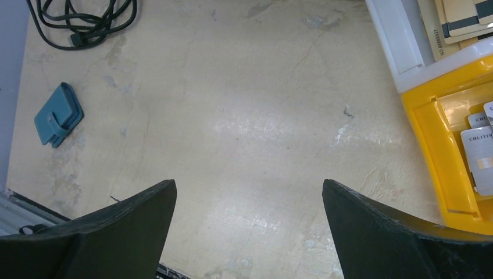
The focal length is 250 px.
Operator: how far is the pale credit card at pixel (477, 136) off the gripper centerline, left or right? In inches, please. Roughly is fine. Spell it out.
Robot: Eight inches to the right
